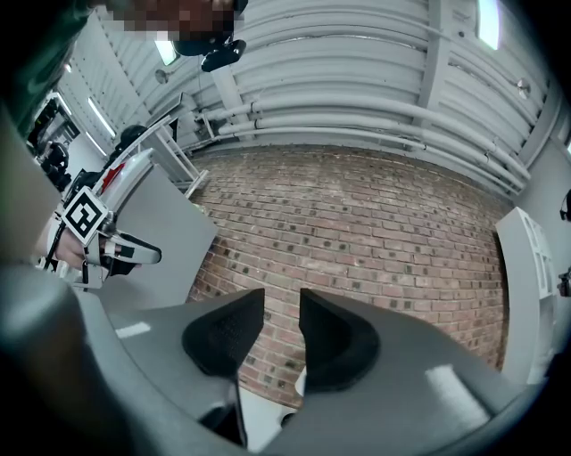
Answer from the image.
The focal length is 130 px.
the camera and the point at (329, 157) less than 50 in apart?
yes
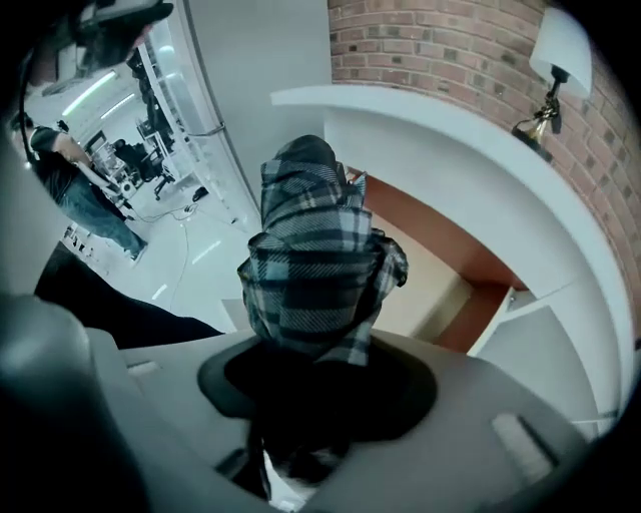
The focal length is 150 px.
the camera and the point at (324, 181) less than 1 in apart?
no
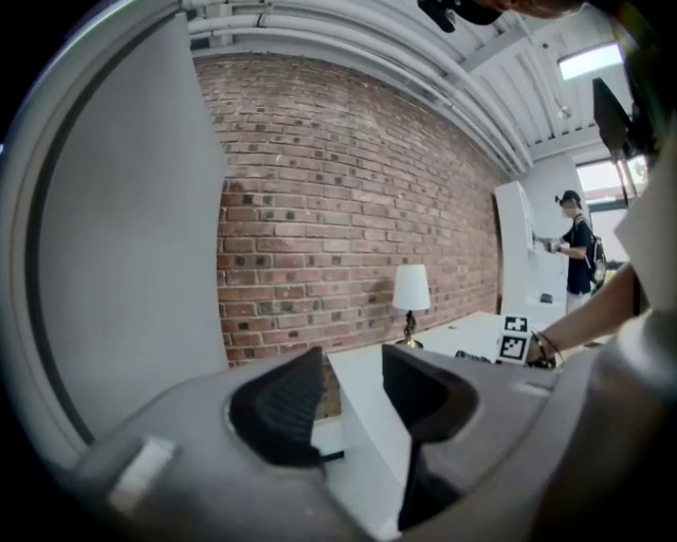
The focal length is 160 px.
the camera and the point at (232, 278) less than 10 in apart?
no
